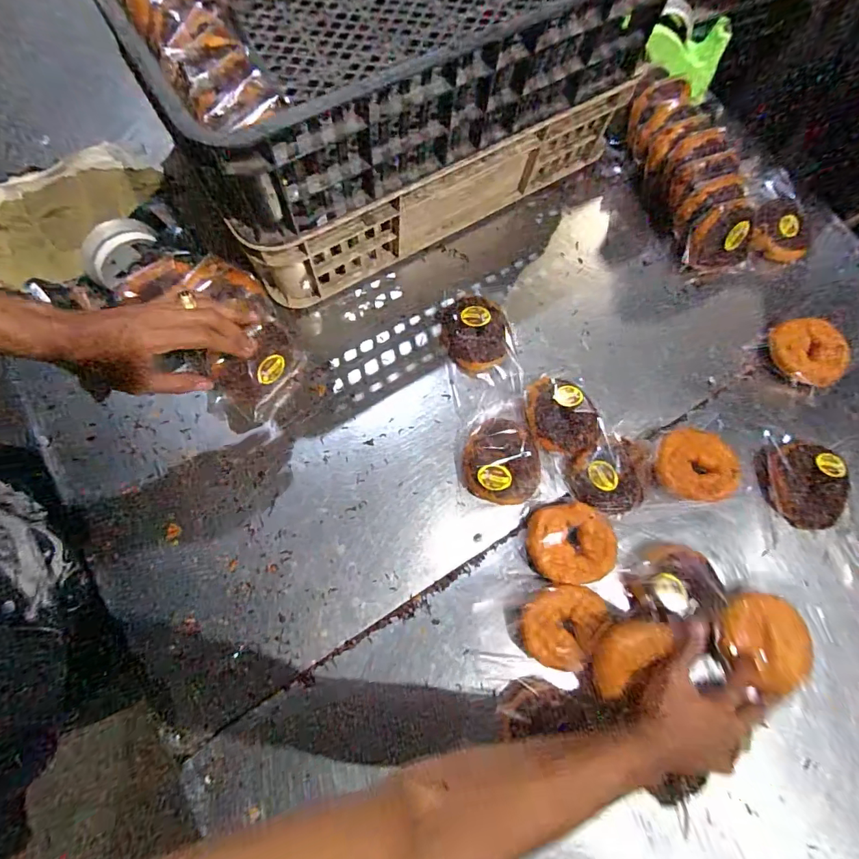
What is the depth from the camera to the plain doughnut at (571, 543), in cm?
54.2
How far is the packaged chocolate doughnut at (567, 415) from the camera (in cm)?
58.2
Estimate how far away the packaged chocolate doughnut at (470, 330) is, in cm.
61.3
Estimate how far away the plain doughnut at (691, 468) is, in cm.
58.2
